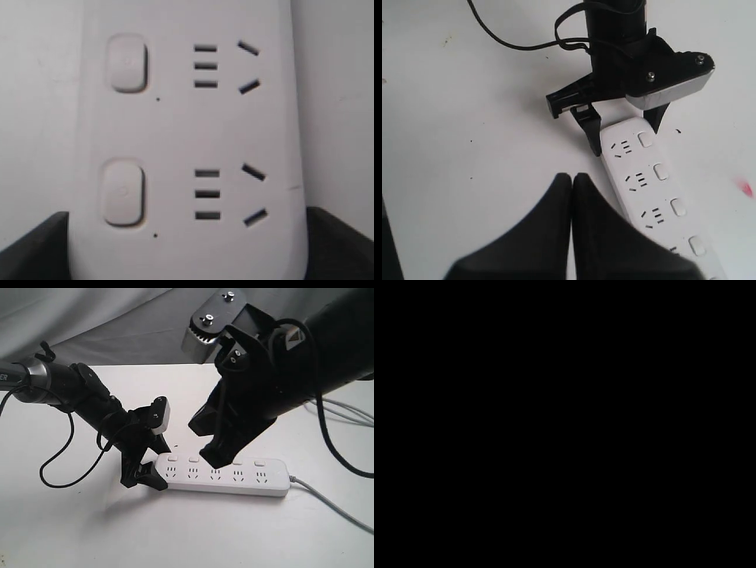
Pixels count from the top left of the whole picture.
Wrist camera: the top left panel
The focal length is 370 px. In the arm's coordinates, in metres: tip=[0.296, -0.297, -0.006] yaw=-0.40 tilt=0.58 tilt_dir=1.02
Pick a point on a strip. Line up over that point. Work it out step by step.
Strip: pixel (185, 138)
Spot straight below the gripper: (188, 251)
Gap right in the picture ~ -0.003 m
Gap up in the picture ~ 0.032 m
Picture right, in the arm's axes = (cos(yaw), sin(yaw)) = (cos(-0.40), sin(-0.40)) = (0.921, -0.389)
Picture up, in the arm's axes = (-sin(yaw), cos(yaw)) = (0.389, 0.921)
Move = gap right * picture right + gap up * picture up = -0.003 * (0.921, -0.389) + 0.032 * (0.389, 0.921) = (0.010, 0.031) m
New position = tip + move = (0.296, -0.297) + (0.010, 0.031) = (0.306, -0.266) m
Distance to move = sqrt(0.010**2 + 0.031**2) = 0.033 m
Lined up before moving (within 0.02 m)? 0.033 >= 0.02, so no
